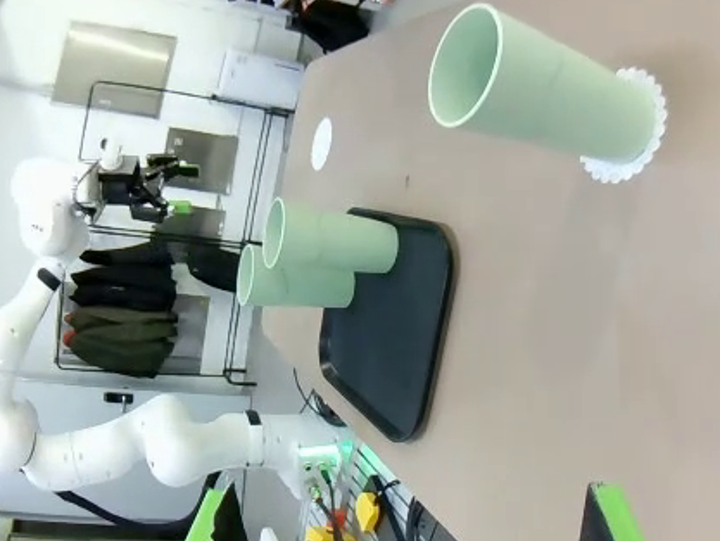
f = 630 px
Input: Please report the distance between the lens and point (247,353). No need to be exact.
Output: 477 centimetres.
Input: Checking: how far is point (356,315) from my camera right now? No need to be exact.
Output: 89 centimetres.
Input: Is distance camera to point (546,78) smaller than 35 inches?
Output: Yes.
